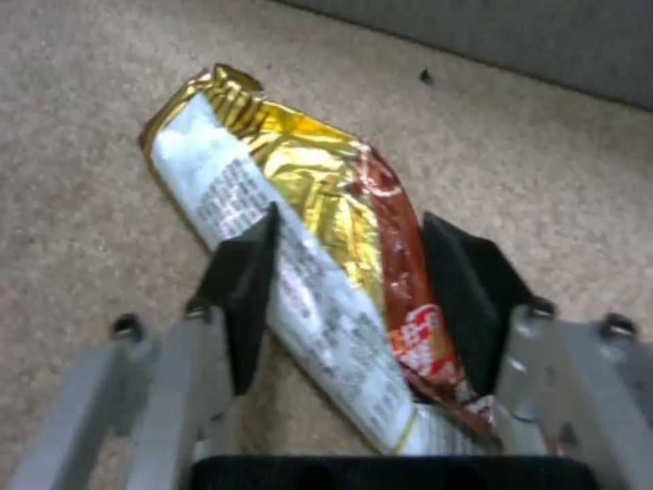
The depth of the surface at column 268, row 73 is 29.3 cm.
